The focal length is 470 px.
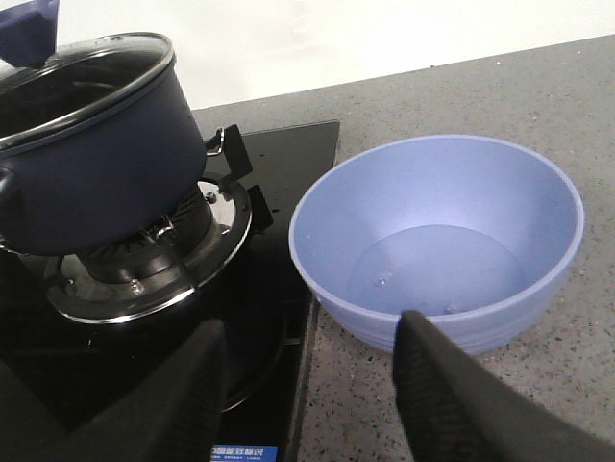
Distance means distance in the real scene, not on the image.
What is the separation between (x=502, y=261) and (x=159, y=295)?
23.5 cm

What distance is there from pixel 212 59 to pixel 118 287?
0.331m

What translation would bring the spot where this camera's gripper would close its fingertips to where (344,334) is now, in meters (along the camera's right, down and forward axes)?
(0.020, 0.038, 0.174)

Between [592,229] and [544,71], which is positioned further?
[544,71]

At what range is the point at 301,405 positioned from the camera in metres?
0.262

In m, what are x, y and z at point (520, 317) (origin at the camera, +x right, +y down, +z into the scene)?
(0.090, 0.041, 0.203)

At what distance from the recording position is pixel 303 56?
1.866 feet

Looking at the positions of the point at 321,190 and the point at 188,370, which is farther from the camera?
the point at 321,190

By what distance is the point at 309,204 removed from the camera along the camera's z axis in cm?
29.1

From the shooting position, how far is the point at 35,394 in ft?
1.013

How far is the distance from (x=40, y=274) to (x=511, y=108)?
44.9 cm

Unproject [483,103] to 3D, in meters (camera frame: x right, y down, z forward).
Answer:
(0.169, -0.115, 0.464)

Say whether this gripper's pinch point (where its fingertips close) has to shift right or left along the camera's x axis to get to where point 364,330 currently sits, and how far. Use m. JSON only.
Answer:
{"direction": "right", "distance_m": 0.025}

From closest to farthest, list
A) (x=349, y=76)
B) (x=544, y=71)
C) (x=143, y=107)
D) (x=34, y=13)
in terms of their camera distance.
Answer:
1. (x=143, y=107)
2. (x=34, y=13)
3. (x=544, y=71)
4. (x=349, y=76)

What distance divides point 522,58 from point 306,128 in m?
0.247

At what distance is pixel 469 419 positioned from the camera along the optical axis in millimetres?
70

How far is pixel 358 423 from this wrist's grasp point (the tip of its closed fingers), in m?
0.150

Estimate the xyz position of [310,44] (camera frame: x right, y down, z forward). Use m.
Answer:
(0.000, -0.208, 0.559)

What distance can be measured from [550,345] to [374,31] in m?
0.410

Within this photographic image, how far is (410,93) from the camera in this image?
0.513 metres

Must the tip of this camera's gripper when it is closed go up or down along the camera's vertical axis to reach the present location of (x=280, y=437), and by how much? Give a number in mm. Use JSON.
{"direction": "down", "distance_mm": 81}

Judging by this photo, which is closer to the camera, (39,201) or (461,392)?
(461,392)

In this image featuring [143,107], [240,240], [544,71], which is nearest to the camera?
[143,107]

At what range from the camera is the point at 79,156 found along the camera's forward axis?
0.858 feet

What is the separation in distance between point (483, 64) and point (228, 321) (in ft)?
1.325

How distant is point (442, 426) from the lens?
0.083 meters

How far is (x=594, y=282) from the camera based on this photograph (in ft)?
0.910
